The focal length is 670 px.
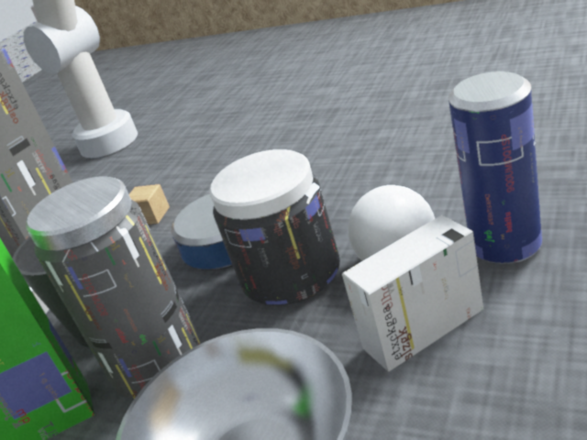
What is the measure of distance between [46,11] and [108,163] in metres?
0.193

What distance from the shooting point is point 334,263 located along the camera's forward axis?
524 millimetres

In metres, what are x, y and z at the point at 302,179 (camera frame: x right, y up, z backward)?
(0.006, 0.029, -0.480)

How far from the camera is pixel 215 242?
565mm

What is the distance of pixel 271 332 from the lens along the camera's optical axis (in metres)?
0.434

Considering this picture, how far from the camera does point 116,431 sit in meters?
0.457

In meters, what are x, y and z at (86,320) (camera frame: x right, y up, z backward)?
(-0.134, -0.065, -0.432)

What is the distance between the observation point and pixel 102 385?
19.66 inches

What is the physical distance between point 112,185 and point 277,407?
178 millimetres

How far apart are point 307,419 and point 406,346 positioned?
80mm

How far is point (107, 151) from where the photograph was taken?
85.9 cm

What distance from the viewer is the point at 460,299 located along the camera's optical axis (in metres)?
0.445

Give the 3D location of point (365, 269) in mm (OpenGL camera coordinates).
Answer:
(45, -32, -421)

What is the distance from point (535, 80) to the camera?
73.2 centimetres

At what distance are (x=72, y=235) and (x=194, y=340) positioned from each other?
0.432 ft

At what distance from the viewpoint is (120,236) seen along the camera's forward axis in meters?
0.411

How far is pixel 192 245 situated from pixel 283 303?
10.7cm
